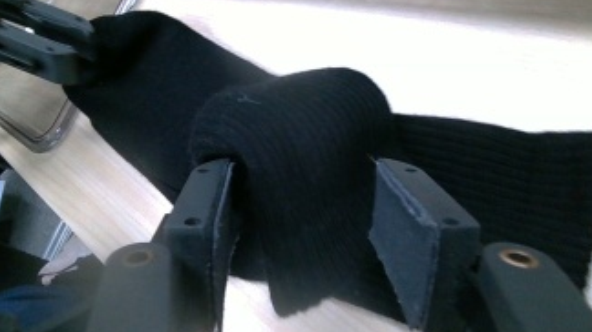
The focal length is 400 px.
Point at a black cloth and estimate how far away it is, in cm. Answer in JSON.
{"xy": [183, 106], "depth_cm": 21.5}
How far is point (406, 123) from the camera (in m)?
0.15
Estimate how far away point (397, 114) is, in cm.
15.3
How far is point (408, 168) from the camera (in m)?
0.09
